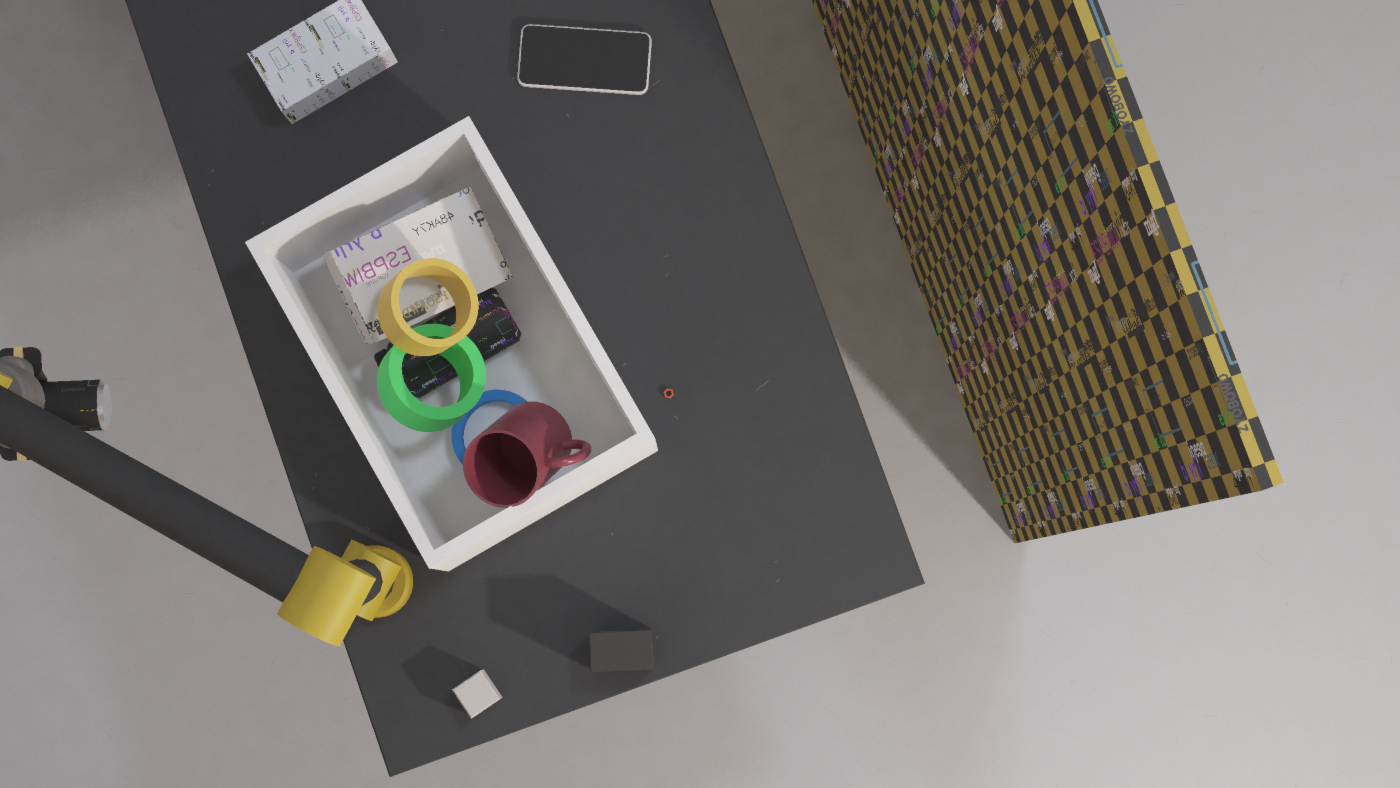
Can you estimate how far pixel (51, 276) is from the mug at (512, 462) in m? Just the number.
1.28
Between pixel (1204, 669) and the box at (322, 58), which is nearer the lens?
box at (322, 58)
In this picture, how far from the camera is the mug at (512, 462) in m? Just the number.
2.26
